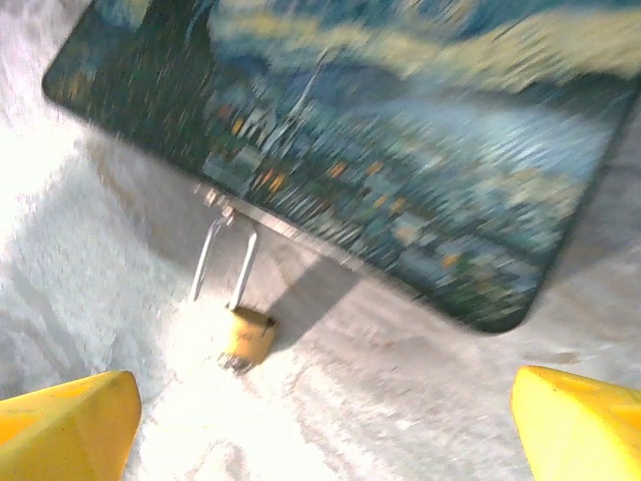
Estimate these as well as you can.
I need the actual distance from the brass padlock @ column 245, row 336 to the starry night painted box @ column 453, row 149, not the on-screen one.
About 141 millimeters
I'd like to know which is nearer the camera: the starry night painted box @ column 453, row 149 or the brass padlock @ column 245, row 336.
The starry night painted box
